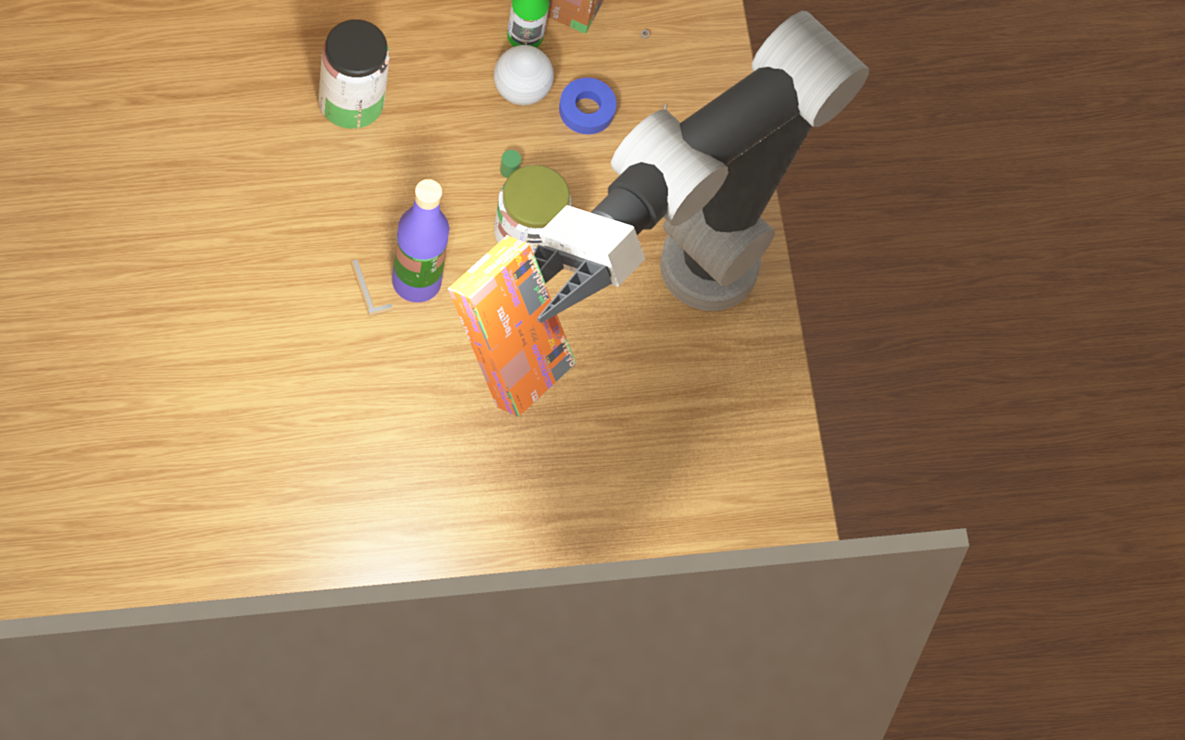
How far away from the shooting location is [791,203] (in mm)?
6085

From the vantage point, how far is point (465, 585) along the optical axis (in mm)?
4404

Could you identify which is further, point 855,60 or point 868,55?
point 868,55

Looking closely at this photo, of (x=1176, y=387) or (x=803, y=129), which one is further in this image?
(x=1176, y=387)

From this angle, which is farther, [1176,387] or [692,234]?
[1176,387]

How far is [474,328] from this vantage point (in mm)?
4731

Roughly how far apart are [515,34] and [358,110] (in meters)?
0.230

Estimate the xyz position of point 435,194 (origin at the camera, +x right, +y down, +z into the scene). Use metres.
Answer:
(-0.180, -0.202, 4.970)

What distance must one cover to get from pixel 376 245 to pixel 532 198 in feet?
0.681

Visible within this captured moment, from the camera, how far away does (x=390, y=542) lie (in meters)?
5.031

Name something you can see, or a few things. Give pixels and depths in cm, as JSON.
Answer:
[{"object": "hex key", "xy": [366, 291], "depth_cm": 515.8}, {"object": "ball", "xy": [523, 75], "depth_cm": 523.5}]

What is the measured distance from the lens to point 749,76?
490.7cm

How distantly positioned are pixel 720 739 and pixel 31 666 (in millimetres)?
885

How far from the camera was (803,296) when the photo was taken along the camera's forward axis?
602.5 cm

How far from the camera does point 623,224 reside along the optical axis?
189.54 inches

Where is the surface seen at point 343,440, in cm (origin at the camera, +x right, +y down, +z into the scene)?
(-29.3, 8.3, 508.1)

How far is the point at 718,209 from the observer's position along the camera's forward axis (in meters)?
5.068

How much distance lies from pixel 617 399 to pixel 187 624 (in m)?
0.914
